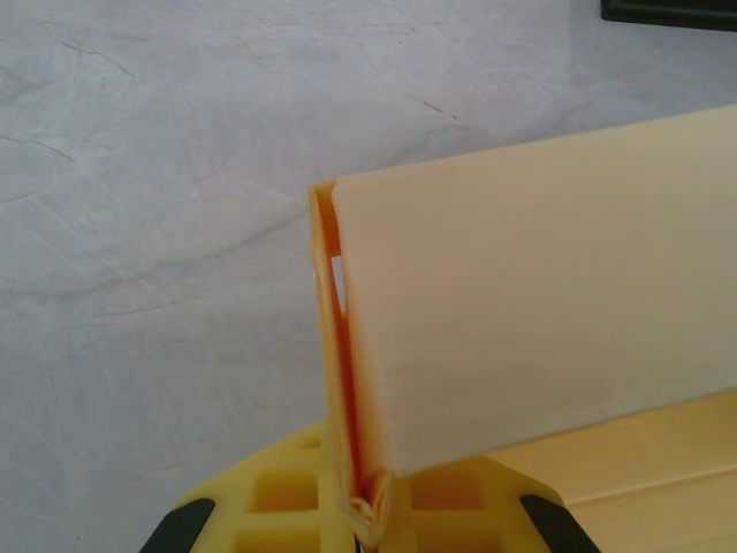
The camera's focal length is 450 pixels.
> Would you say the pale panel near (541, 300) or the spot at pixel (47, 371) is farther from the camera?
The spot at pixel (47, 371)
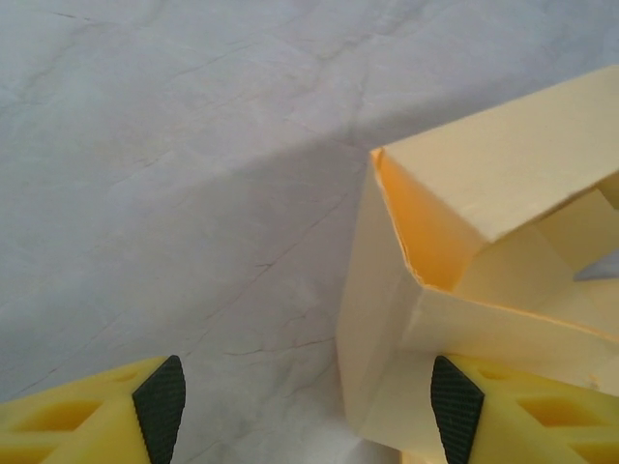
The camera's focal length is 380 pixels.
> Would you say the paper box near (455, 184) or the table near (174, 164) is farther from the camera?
The table
